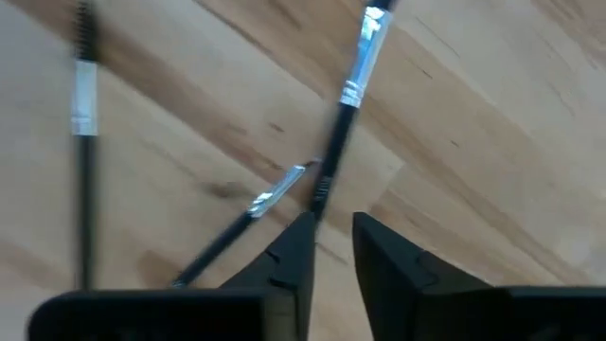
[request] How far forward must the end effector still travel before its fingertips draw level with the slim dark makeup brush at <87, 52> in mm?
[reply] 38
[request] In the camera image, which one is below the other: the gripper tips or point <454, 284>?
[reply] Point <454, 284>.
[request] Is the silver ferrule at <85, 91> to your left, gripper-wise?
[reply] Yes.
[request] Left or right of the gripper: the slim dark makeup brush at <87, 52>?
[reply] left
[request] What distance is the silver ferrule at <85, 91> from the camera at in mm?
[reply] 127
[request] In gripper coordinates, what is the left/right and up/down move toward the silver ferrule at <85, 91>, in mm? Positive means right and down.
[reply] -104, -42
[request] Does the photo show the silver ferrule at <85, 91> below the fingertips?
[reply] No.
